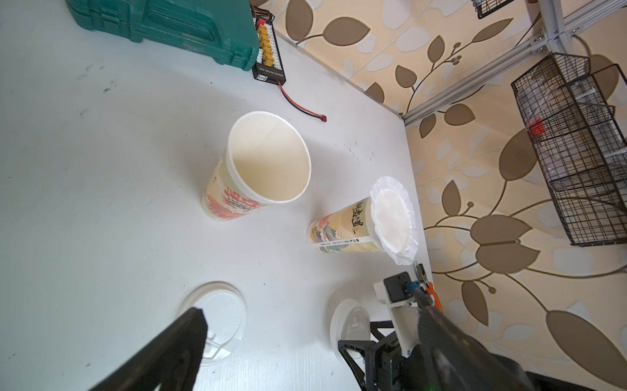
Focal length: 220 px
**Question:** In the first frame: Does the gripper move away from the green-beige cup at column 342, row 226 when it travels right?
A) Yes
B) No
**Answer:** B

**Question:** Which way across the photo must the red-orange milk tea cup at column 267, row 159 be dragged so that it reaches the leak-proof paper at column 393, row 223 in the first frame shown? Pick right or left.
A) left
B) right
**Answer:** B

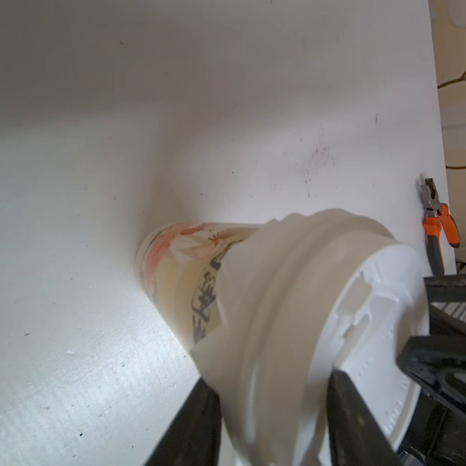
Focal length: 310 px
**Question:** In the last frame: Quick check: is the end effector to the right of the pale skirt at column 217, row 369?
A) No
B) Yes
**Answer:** B

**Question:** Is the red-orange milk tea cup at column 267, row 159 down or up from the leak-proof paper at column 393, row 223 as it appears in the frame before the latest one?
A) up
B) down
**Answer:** A

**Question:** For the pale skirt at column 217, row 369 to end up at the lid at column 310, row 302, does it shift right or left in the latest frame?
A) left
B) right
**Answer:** B

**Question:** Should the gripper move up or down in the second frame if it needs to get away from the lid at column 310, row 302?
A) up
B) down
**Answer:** B

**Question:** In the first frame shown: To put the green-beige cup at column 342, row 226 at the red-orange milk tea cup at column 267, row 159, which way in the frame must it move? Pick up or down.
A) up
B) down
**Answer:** A

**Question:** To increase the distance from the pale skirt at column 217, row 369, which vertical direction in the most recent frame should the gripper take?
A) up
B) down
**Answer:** B

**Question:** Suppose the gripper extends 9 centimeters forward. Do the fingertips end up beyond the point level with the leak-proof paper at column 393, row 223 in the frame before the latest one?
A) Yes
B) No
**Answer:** B

